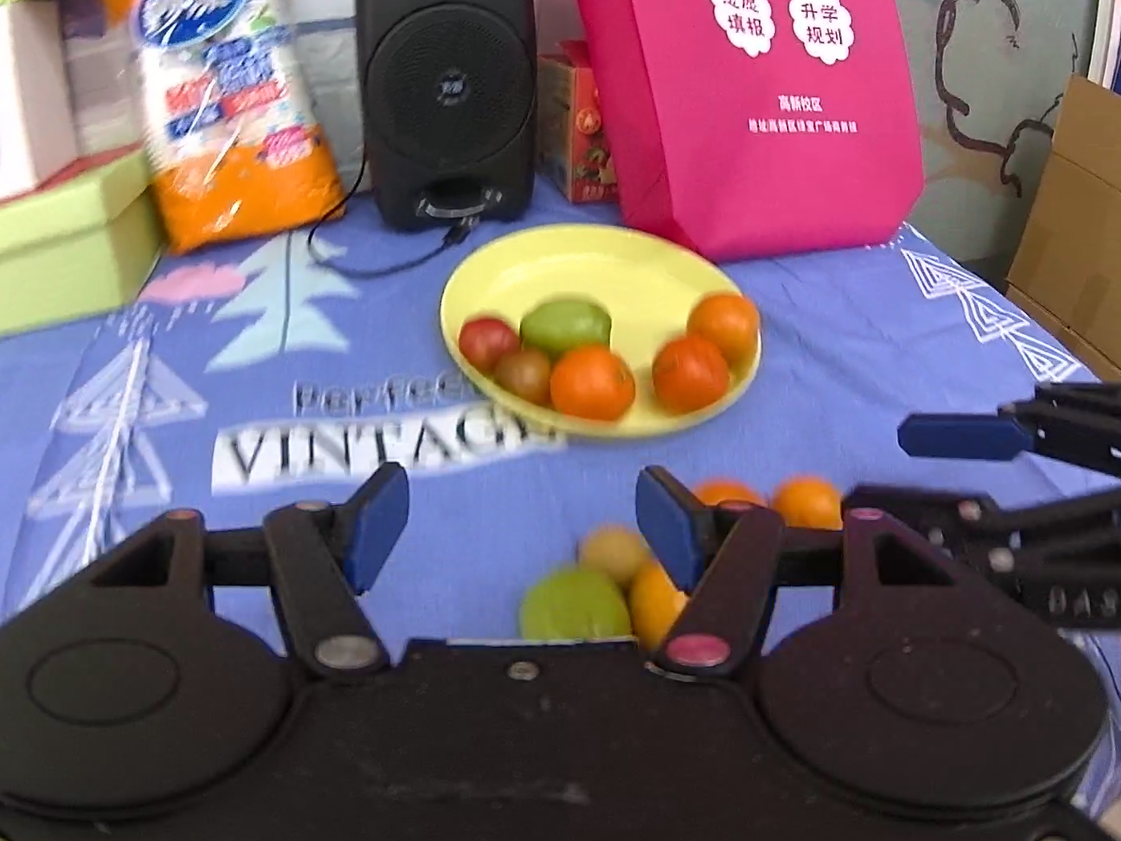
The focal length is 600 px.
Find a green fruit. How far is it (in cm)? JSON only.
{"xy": [567, 326], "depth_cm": 30.6}
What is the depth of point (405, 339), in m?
0.346
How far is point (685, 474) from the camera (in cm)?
27.0
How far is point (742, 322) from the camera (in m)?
0.314
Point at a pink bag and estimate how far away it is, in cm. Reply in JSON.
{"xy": [739, 35], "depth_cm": 39.1}
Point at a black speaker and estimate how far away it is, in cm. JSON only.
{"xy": [446, 71], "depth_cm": 38.7}
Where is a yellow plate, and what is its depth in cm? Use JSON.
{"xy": [627, 264], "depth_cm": 41.0}
